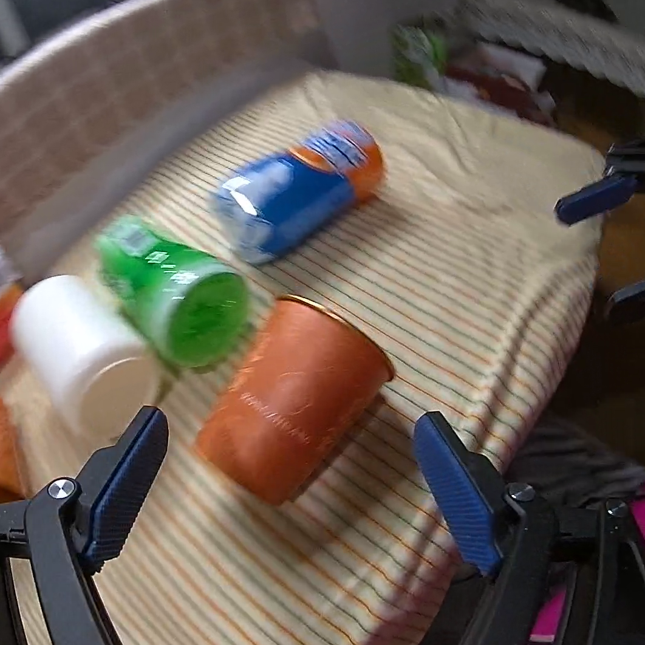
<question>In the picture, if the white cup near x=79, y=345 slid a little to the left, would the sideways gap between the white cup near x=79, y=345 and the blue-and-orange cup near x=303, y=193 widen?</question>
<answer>Yes.</answer>
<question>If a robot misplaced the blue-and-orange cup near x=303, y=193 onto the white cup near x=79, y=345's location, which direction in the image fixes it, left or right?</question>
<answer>Right.</answer>
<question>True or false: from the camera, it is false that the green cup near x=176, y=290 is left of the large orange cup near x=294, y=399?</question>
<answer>False.</answer>
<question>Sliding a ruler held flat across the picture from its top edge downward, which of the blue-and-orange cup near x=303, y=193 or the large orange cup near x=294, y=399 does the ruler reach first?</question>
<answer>The blue-and-orange cup.</answer>
